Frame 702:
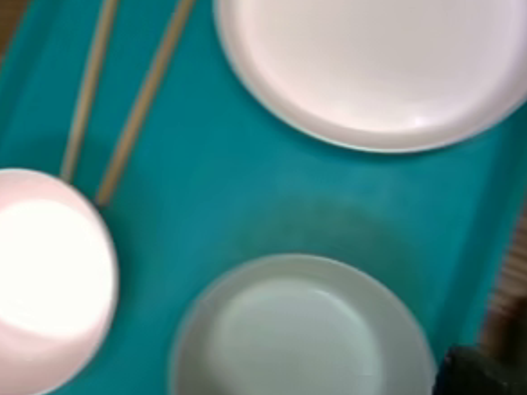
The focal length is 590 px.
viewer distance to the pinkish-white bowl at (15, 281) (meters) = 0.317
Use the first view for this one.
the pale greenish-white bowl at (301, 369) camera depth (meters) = 0.319
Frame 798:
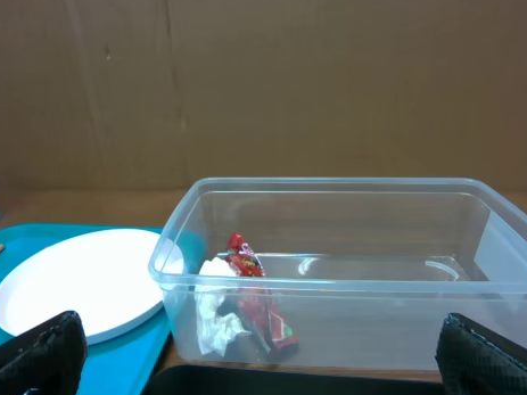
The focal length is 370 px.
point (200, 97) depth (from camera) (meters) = 0.569
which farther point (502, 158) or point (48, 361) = point (502, 158)
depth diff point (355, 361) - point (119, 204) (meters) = -0.305
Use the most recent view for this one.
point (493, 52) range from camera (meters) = 0.514
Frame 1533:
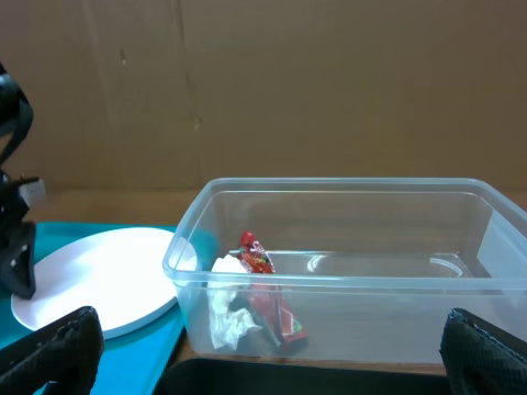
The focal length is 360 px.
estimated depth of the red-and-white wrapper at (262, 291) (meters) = 0.262
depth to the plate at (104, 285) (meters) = 0.397
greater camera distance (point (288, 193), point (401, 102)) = point (401, 102)
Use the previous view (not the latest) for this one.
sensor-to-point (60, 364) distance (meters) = 0.084
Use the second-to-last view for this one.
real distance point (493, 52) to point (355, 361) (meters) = 0.470
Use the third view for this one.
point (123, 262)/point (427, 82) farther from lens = point (427, 82)
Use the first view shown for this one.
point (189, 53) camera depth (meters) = 0.350
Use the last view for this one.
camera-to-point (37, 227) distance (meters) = 0.510
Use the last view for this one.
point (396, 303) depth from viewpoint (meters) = 0.257
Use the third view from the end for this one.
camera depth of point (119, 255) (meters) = 0.334
